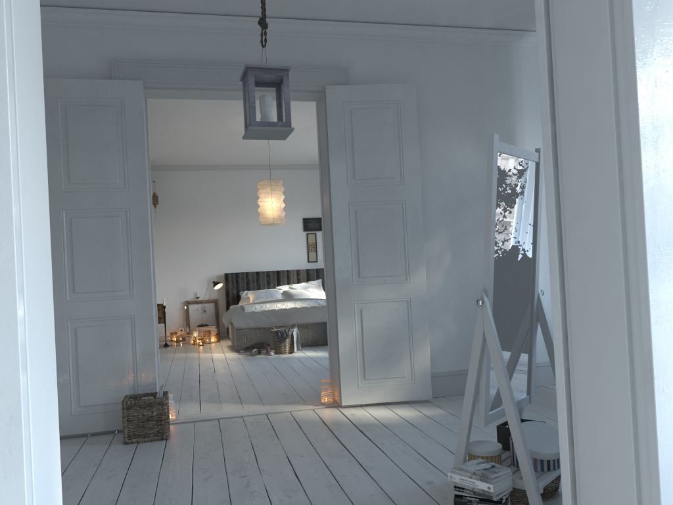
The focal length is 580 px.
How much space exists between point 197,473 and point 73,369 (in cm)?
135

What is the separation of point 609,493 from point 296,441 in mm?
2250

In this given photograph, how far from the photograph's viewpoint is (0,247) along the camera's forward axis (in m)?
0.98

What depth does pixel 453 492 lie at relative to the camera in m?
2.34

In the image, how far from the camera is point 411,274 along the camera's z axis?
427cm

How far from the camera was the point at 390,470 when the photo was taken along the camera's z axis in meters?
2.88

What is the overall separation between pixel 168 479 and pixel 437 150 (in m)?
3.00

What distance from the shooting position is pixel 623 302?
138cm

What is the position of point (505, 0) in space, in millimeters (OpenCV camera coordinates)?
(1176, -1825, 4048)

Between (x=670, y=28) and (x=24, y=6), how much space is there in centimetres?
138

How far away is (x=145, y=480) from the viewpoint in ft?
9.54

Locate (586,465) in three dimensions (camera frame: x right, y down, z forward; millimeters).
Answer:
(660, 534, 1537)

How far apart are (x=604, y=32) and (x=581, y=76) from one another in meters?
0.12

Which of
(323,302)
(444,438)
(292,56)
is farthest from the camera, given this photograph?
(323,302)

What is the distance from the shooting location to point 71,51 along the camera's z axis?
3.91m

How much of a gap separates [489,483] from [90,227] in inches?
117

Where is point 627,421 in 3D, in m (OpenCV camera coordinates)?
(0.69, 0.38, 1.38)

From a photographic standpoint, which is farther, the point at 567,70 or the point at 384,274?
the point at 384,274

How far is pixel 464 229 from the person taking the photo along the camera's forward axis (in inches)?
179

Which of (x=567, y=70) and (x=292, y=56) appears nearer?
(x=567, y=70)

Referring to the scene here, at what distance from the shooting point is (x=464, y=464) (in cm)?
222

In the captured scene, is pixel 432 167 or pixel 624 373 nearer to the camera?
pixel 624 373

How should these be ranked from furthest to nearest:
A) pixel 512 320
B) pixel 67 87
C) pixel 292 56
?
pixel 292 56
pixel 67 87
pixel 512 320
